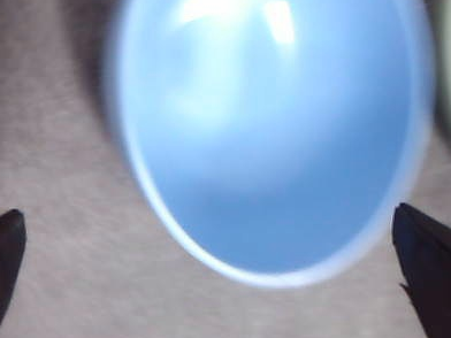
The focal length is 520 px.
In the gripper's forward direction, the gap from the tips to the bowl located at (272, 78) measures 4.6 inches.
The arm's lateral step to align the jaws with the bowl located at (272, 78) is 1.0 inches right.
